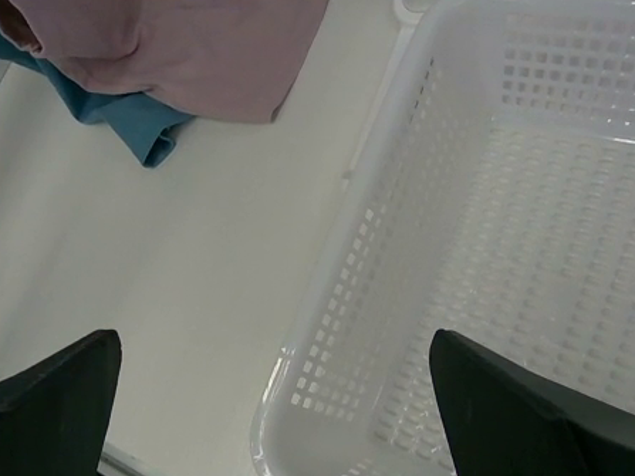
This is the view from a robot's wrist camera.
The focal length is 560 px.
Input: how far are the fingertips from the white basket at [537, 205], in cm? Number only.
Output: 31.9
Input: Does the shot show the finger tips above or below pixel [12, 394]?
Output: above
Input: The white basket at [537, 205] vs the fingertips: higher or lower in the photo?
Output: higher
